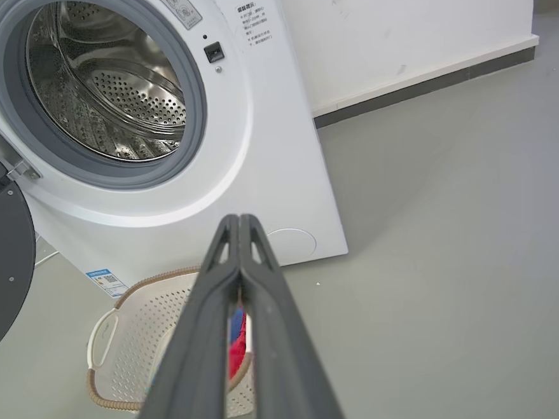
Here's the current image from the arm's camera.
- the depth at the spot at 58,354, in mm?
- 739 mm
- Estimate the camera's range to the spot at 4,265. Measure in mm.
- 471 mm
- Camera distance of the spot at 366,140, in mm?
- 992 mm
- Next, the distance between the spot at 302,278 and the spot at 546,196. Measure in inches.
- 20 in
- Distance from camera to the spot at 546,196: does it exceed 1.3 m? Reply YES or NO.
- NO
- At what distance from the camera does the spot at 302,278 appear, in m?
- 0.70 m
